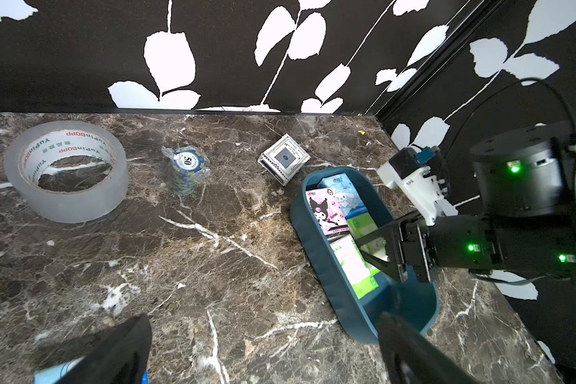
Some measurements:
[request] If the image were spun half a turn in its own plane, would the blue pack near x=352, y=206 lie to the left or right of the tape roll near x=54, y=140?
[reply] left
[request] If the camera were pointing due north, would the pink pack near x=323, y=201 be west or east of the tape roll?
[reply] east
